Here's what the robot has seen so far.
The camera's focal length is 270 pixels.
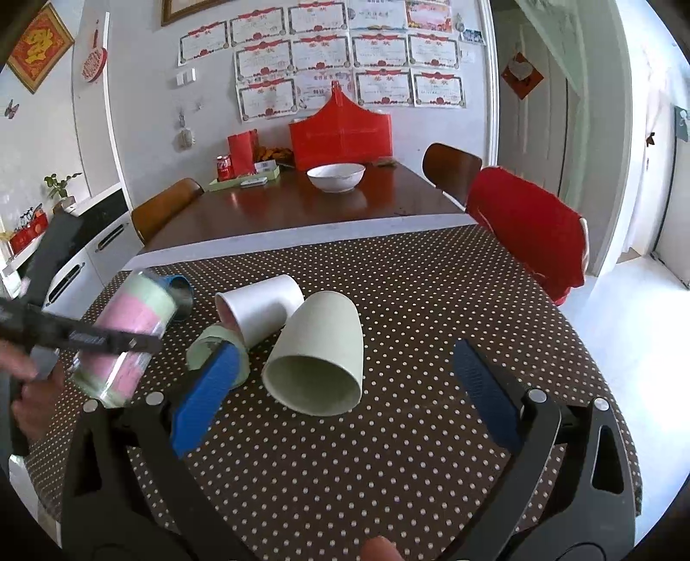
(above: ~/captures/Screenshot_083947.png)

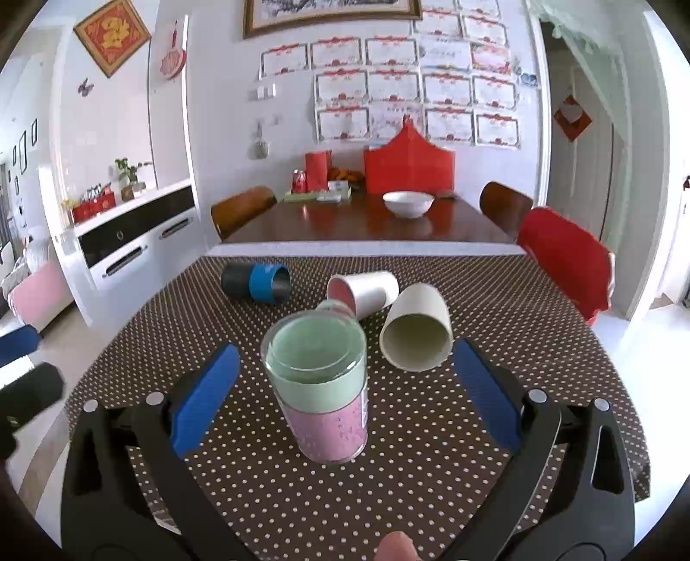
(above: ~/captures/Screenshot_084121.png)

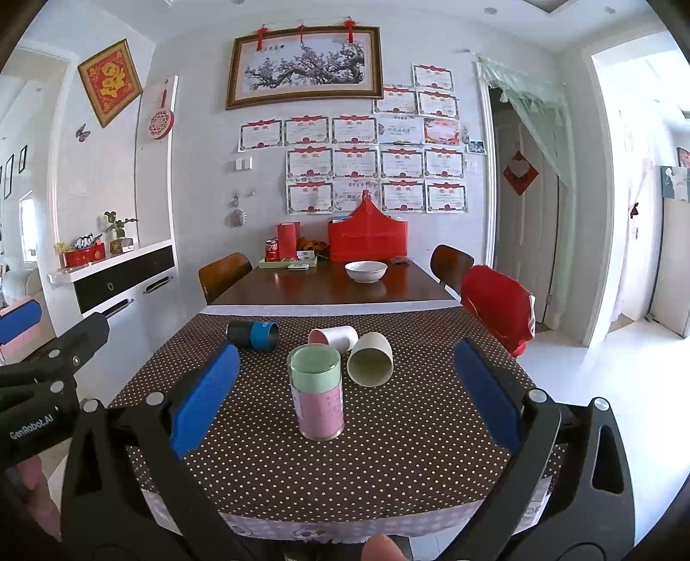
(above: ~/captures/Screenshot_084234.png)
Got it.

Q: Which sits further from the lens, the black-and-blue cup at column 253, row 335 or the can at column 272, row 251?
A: the can
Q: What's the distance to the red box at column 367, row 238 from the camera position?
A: 141.3 centimeters
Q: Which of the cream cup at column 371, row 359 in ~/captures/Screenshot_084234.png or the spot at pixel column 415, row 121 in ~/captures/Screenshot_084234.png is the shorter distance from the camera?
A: the cream cup at column 371, row 359 in ~/captures/Screenshot_084234.png
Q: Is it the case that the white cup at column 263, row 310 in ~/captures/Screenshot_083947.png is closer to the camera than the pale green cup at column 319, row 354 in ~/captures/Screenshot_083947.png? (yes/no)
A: no
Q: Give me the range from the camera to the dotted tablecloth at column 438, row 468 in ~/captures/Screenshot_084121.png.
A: 18.4 centimeters
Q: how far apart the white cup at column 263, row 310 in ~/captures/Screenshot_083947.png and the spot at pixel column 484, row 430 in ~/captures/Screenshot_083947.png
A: 25.3 centimeters
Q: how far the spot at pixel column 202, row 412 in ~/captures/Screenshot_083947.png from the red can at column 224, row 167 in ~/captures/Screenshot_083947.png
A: 119.5 centimeters
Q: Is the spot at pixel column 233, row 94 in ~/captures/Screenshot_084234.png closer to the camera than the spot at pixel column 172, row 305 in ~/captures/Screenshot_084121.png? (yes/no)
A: no
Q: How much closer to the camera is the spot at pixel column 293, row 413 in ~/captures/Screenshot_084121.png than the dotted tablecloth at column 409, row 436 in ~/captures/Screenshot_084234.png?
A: 17.0 centimeters
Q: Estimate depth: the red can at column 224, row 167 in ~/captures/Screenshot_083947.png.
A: 104.2 centimeters
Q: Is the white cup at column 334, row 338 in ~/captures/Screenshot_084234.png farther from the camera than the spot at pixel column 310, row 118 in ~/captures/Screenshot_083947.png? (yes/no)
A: no
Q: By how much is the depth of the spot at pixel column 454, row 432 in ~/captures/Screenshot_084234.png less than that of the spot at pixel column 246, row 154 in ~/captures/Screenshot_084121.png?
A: 106.2 centimeters
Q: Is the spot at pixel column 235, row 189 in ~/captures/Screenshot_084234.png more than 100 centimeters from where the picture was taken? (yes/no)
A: yes
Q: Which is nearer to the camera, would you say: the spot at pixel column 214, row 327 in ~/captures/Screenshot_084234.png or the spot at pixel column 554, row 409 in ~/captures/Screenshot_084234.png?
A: the spot at pixel column 554, row 409 in ~/captures/Screenshot_084234.png
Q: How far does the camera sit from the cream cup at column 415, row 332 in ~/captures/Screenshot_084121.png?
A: 32.8 centimeters
